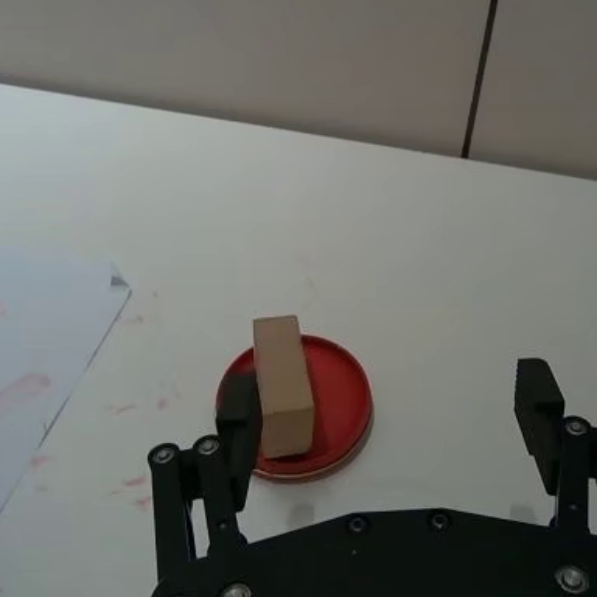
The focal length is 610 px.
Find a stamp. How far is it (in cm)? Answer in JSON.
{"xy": [280, 381], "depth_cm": 22.3}
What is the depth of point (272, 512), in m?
0.23
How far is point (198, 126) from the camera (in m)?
0.42
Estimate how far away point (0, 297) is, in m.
0.30
